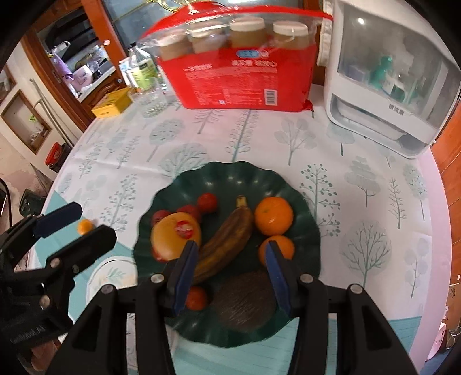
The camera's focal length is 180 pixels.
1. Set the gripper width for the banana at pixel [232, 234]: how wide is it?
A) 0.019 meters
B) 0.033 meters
B) 0.033 meters
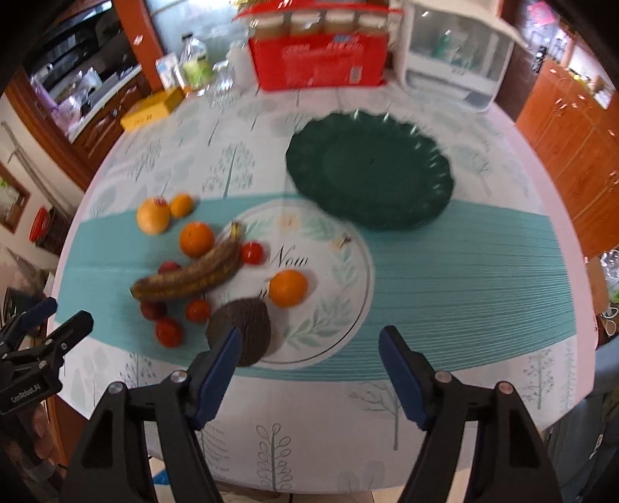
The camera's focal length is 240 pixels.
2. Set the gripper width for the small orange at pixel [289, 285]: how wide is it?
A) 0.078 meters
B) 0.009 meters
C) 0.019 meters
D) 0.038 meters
D) 0.038 meters
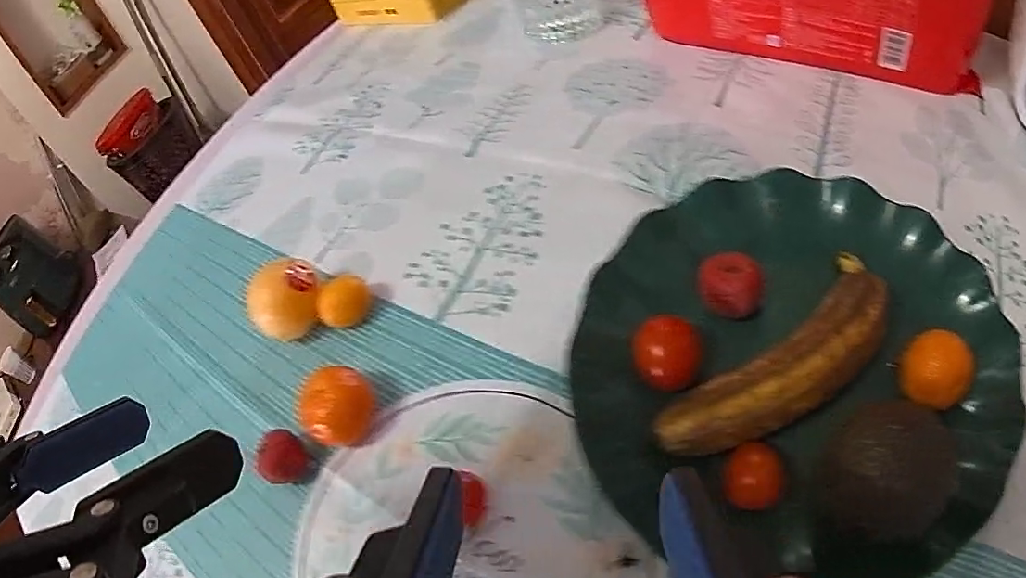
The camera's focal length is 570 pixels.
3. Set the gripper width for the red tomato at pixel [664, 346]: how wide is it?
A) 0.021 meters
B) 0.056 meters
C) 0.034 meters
C) 0.034 meters
